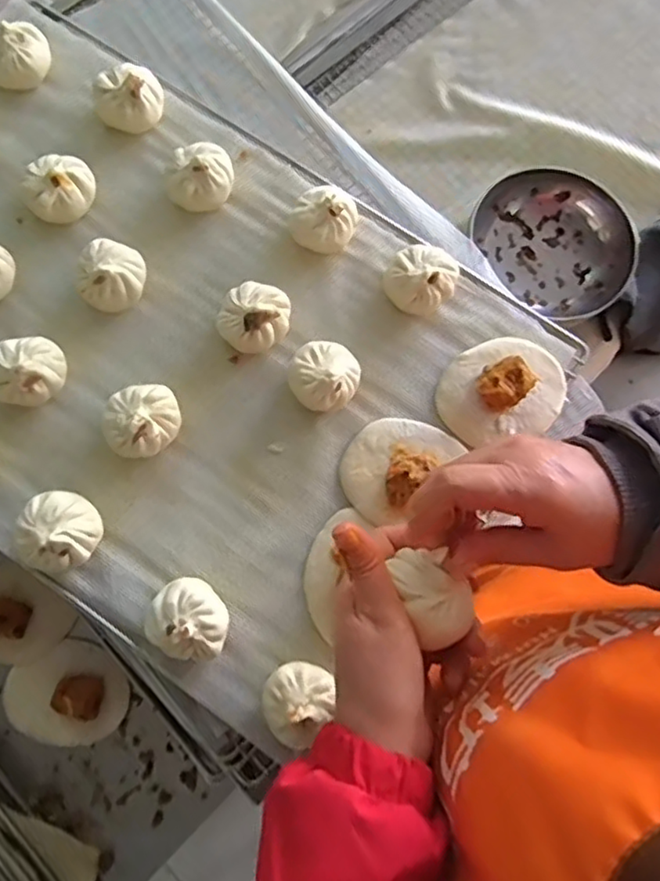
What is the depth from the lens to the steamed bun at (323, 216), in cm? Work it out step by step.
Edge pixels: (287, 220), (358, 220)
Actual span parallel to the image plane ≈ 5.8 cm
Apparent span = 358 − 287 = 71 px
Focal length ≈ 630 px
Distance = focal length × actual span / apparent span = 630 × 5.8 / 71 = 51.5 cm
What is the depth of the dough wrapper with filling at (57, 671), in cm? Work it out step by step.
Edge pixels: (1, 693), (130, 693)
Actual span parallel to the image plane ≈ 11.6 cm
Apparent span = 130 − 1 = 129 px
Distance = focal length × actual span / apparent span = 630 × 11.6 / 129 = 56.7 cm
